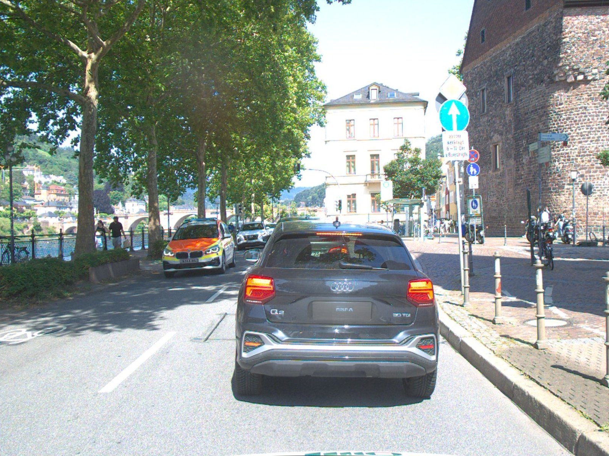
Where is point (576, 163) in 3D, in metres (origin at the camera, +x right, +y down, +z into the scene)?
(17.29, -3.88, 38.56)

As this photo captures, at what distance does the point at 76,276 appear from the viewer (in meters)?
15.4

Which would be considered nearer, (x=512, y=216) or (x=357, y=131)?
(x=512, y=216)

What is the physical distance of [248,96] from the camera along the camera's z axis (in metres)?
33.9

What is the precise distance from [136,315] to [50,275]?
13.7 ft

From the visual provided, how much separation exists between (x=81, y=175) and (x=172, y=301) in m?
8.57

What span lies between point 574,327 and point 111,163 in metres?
34.3

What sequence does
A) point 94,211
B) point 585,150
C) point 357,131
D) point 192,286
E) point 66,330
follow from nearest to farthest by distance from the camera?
point 66,330 → point 192,286 → point 94,211 → point 585,150 → point 357,131

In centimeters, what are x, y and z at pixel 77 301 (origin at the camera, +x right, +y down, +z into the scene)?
(-486, 151, 1329)

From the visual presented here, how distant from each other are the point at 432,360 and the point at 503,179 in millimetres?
44694

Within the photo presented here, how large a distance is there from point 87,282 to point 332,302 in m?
13.4

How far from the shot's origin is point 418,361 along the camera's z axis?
496cm

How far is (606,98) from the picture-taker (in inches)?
776

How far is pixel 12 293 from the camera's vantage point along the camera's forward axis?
39.8 feet

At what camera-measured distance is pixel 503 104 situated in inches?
1842

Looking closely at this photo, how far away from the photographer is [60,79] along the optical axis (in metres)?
22.6

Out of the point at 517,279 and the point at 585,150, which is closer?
the point at 517,279

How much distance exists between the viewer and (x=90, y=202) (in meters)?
18.9

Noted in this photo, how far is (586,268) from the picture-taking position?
16.0 meters

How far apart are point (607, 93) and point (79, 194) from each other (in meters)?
16.7

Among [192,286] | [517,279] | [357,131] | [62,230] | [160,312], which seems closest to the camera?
[160,312]

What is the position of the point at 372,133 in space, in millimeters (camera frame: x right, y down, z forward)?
(7596, -10141, 68756)

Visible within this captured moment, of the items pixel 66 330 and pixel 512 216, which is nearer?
pixel 66 330
